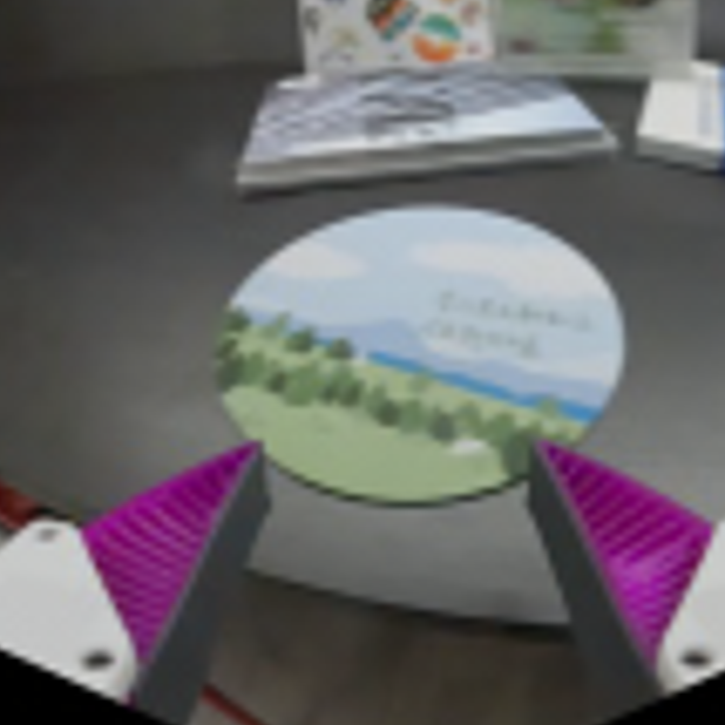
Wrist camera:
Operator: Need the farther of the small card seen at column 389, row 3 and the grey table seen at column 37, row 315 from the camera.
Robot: The small card is more distant.
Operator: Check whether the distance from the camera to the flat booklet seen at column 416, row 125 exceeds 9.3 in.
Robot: yes
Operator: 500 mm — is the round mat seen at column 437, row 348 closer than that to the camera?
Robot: yes
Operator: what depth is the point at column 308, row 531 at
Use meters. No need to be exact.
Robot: Depth: 0.24 m.
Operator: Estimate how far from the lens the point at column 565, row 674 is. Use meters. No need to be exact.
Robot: Maybe 1.05 m.
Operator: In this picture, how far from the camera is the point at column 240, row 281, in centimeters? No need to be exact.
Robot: I'd say 36 cm.
